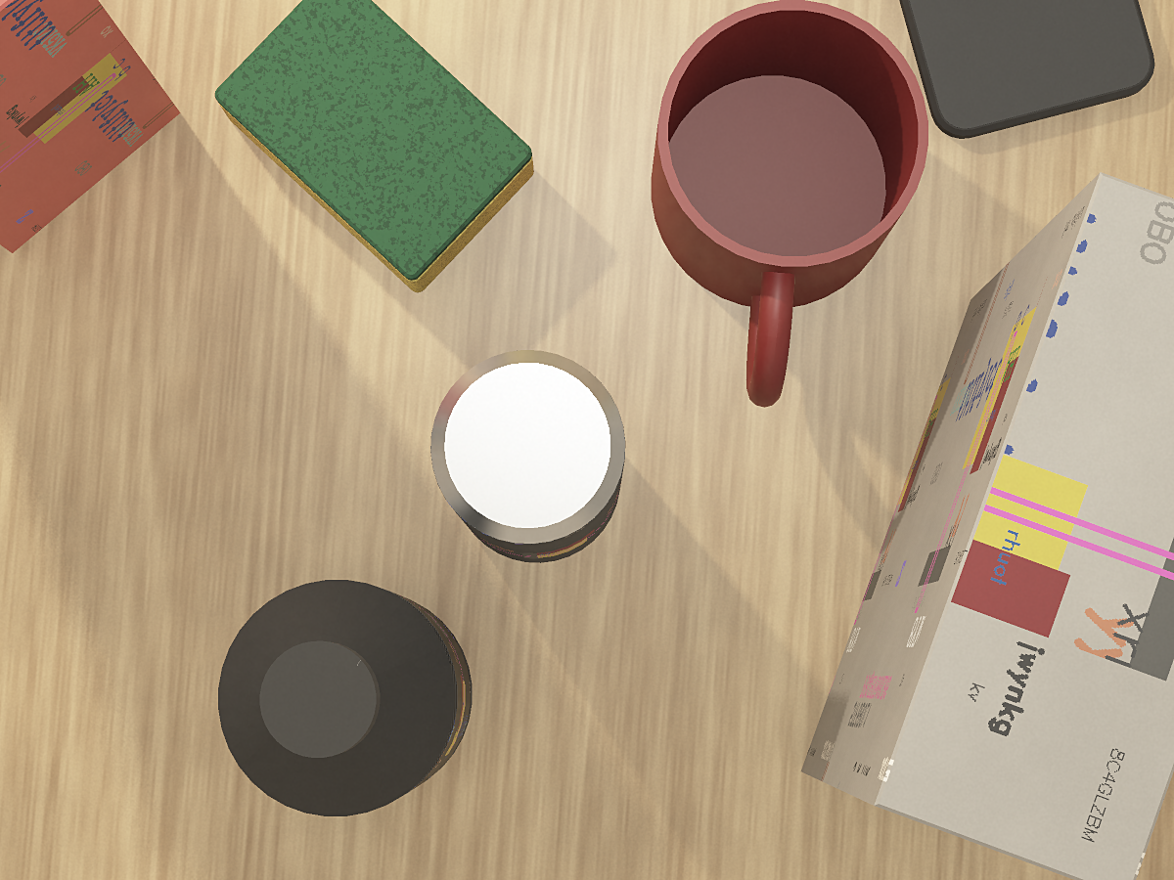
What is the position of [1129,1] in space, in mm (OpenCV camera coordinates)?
(174, -141, 870)

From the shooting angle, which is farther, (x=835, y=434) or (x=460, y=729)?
(x=835, y=434)

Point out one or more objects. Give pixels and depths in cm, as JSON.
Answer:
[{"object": "bottle", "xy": [342, 697], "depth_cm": 69.6}, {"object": "sponge", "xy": [377, 134], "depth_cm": 84.0}]

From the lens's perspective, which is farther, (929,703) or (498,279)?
(498,279)

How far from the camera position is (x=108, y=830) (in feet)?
2.807

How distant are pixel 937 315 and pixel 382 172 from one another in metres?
0.184

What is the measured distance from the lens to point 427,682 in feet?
2.411

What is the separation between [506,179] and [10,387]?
0.573ft

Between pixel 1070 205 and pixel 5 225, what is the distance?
1.118 feet

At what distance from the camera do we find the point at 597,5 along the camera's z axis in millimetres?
878

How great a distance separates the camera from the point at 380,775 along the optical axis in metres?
0.731

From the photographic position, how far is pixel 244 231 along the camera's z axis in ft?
2.861

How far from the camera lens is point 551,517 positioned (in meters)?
0.730

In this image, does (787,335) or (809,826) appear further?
(809,826)

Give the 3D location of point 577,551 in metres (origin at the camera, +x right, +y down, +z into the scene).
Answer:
(-0.003, 0.035, 0.856)

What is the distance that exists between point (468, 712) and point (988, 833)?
243mm

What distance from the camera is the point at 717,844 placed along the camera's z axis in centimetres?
85.5

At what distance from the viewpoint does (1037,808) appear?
634mm
